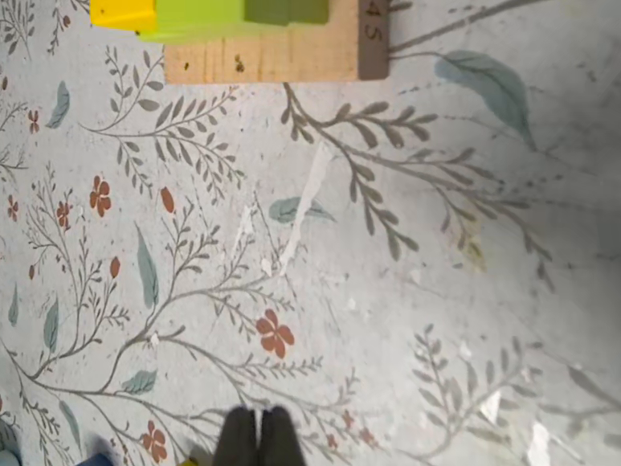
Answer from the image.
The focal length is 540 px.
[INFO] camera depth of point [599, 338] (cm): 12.0
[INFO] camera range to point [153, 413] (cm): 22.9
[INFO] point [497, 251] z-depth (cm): 12.9
